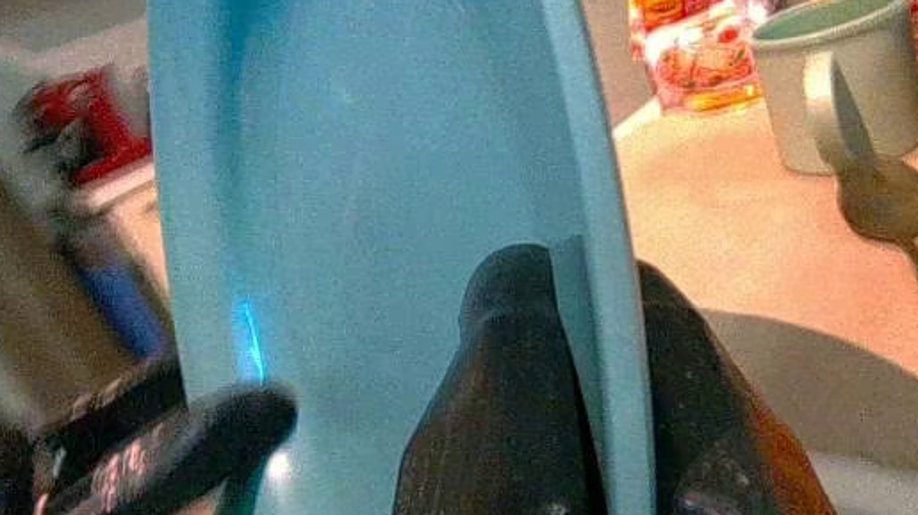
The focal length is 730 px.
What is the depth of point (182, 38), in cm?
19.8
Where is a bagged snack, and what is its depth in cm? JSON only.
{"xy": [697, 4], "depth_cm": 53.8}
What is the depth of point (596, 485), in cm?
6.2
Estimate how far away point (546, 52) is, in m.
0.060
